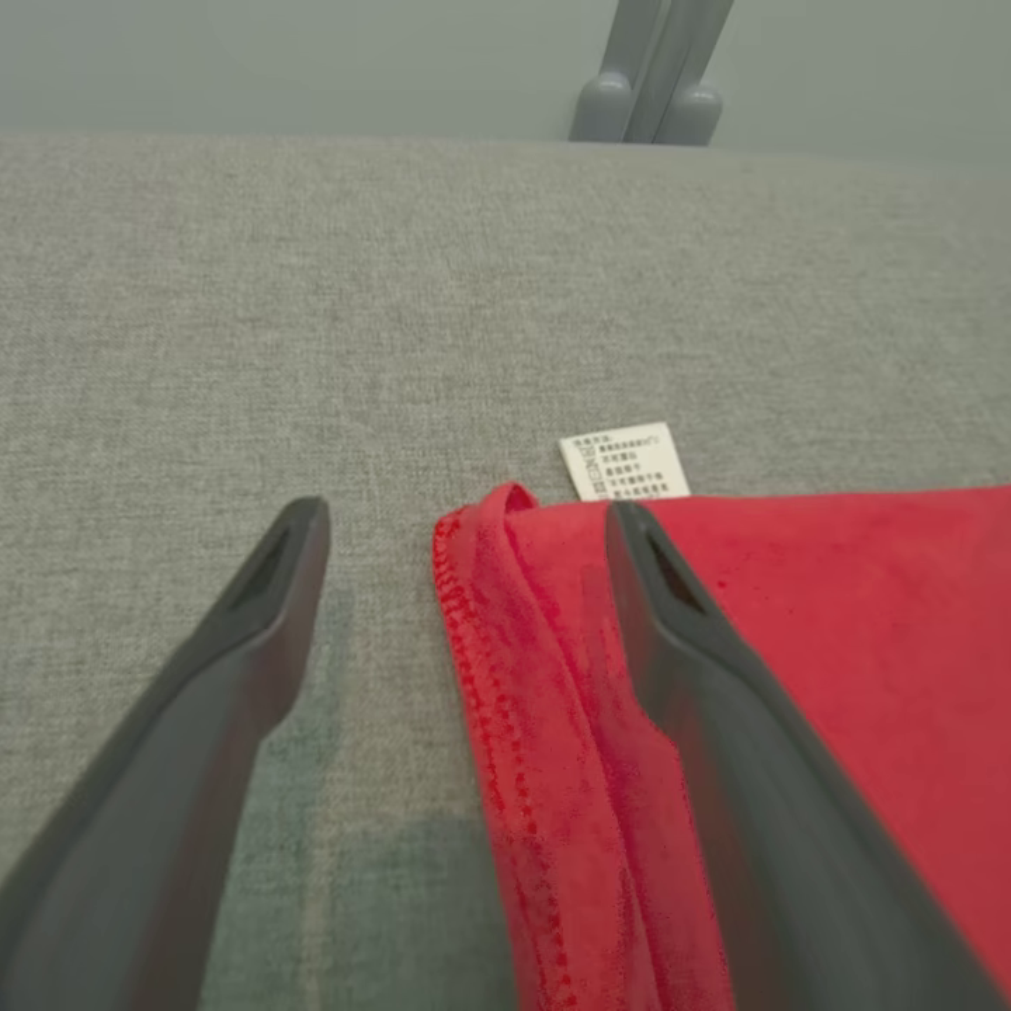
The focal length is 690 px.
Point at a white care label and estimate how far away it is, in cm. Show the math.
Position in the image: (625, 459)
Edge pixels: (568, 474), (678, 457)
Apparent span = sqrt((678 - 568)^2 + (474 - 457)^2) = 111 px
True span ≈ 2.6 cm
Distance from the camera = focal length * true span / apparent span = 690 * 2.6 / 111 = 16.2 cm
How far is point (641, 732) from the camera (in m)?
0.113
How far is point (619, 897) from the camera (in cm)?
9.8
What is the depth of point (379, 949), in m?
0.102
